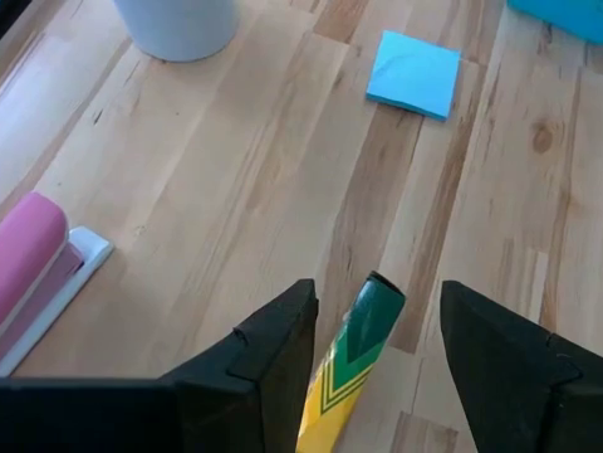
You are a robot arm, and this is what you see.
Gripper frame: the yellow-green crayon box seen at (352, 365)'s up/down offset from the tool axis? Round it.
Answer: Down: 0.10 m.
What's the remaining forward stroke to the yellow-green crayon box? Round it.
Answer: 0.09 m.
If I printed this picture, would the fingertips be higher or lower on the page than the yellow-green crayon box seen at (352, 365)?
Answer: Higher.
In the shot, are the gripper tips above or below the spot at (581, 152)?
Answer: Below.
